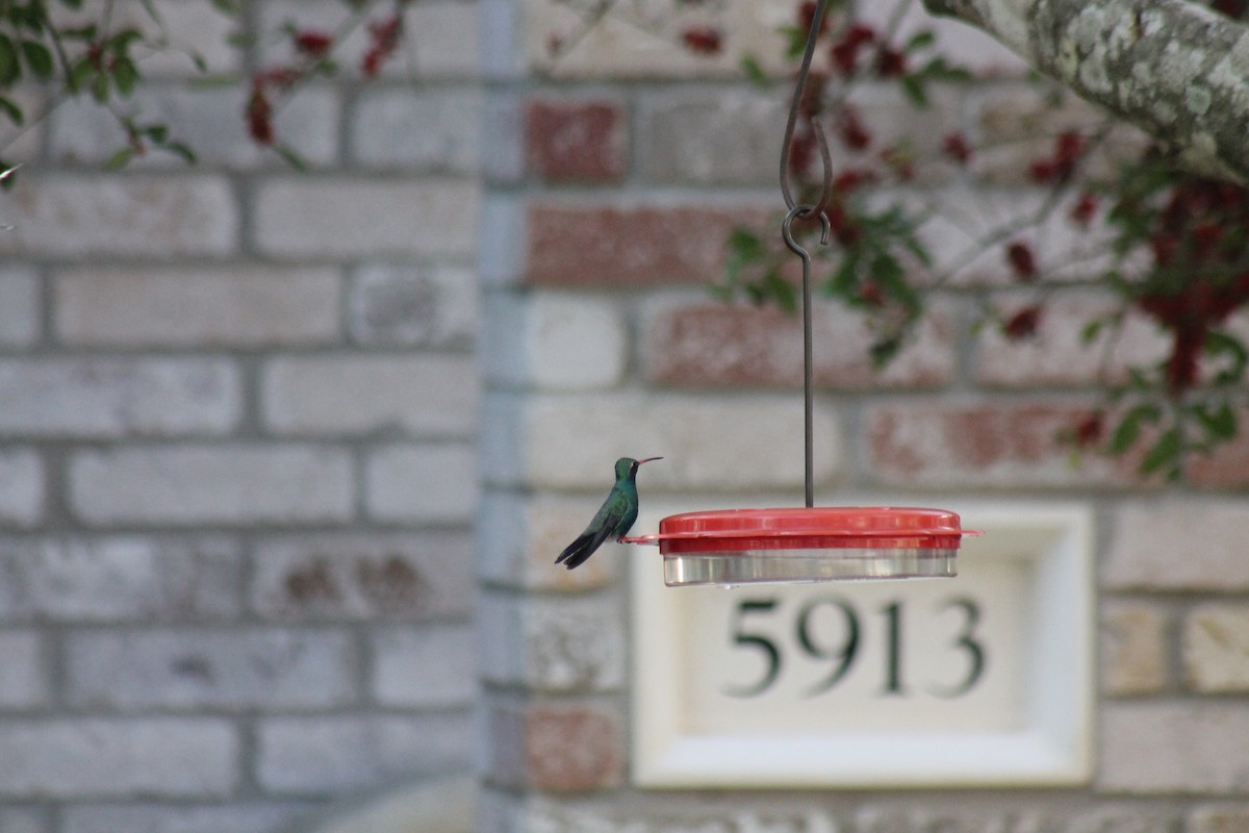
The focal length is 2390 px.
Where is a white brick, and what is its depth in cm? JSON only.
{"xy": [674, 436], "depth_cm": 168.8}
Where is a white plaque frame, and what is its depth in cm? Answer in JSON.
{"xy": [883, 743], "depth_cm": 171.5}
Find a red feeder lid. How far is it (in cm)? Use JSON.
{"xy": [808, 530], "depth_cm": 110.0}
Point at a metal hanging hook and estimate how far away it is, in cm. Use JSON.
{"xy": [806, 337], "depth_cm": 116.7}
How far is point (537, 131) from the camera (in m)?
1.687
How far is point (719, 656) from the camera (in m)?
1.715
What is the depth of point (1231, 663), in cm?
169.9
